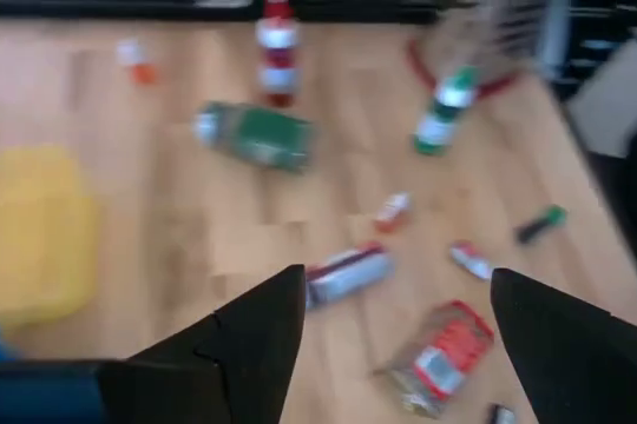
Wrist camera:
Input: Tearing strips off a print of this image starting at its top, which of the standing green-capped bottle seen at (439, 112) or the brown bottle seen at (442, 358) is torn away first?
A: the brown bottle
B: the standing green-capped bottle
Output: B: the standing green-capped bottle
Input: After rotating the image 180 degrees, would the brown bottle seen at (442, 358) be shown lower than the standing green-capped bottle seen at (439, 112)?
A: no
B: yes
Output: A: no
